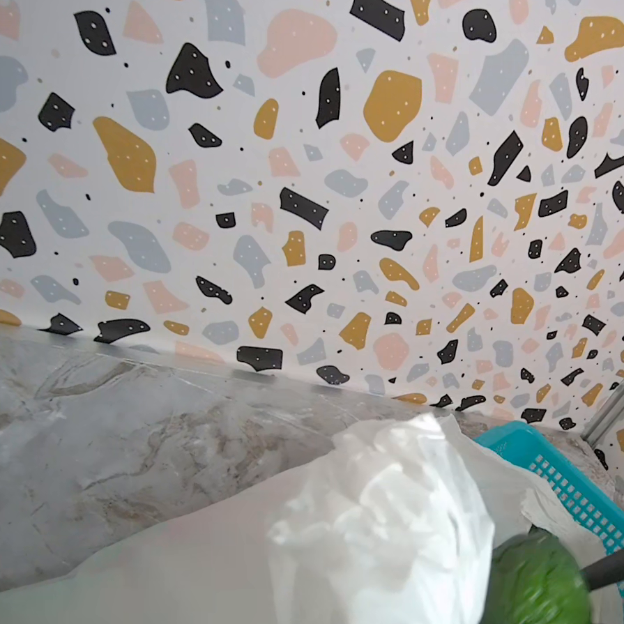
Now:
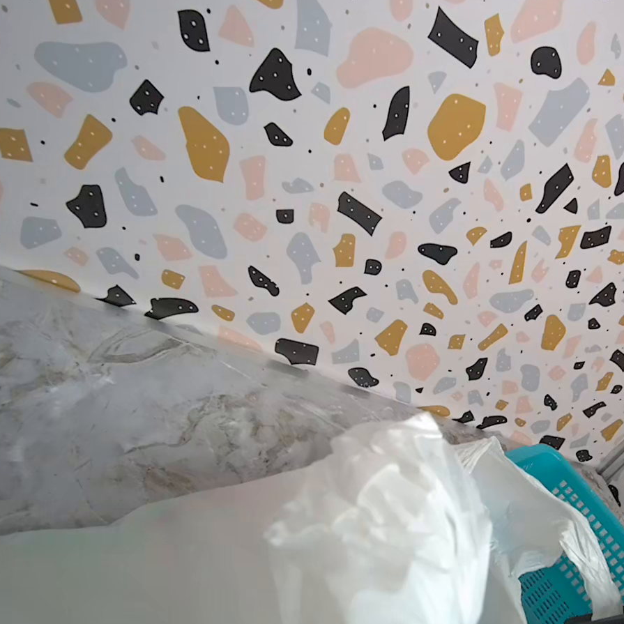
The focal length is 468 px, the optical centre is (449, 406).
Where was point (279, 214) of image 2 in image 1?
[219, 219]
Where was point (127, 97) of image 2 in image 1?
[35, 114]
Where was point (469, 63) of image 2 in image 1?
[398, 36]
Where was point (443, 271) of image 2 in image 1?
[400, 257]
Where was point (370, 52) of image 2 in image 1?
[290, 36]
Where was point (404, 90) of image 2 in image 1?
[333, 73]
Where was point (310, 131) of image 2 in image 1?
[238, 127]
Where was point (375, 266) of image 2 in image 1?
[329, 261]
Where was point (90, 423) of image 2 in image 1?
[43, 463]
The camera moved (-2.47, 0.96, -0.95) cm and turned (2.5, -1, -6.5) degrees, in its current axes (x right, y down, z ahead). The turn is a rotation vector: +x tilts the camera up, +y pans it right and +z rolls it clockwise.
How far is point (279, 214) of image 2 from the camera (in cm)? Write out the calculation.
Same point in image 1: (219, 219)
Lens distortion: small, but non-square pixels can throw off triangulation
Estimated depth ≈ 51.2 cm
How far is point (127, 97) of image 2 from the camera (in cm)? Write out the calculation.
Same point in image 1: (35, 114)
Lens distortion: small, but non-square pixels can throw off triangulation
Estimated depth ≈ 41.4 cm
